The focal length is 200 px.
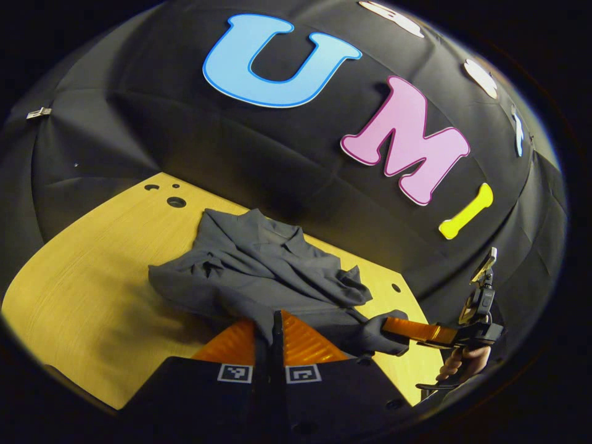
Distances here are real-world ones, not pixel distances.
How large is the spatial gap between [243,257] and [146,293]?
0.20m

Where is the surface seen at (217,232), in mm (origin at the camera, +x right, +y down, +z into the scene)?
(-172, 25, 408)

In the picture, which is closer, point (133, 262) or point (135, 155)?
point (133, 262)

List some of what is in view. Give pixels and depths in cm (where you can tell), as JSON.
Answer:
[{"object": "desk", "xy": [87, 296]}, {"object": "grey garment", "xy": [258, 271], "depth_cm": 36.3}]

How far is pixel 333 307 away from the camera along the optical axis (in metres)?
0.38

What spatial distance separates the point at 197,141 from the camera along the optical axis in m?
0.43

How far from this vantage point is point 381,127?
1.251 ft

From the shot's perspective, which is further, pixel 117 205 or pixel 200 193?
pixel 200 193

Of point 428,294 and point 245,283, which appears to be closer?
point 245,283

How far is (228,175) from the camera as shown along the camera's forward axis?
0.51 m

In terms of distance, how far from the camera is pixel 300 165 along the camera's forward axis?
0.47 meters

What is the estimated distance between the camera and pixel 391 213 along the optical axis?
54.4 centimetres

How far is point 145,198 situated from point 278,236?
0.38 meters

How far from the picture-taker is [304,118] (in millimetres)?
381

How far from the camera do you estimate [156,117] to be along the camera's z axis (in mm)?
359

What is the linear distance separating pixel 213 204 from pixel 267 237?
7.79 inches

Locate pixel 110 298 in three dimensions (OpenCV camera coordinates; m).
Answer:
(-0.257, 0.124, 0.164)
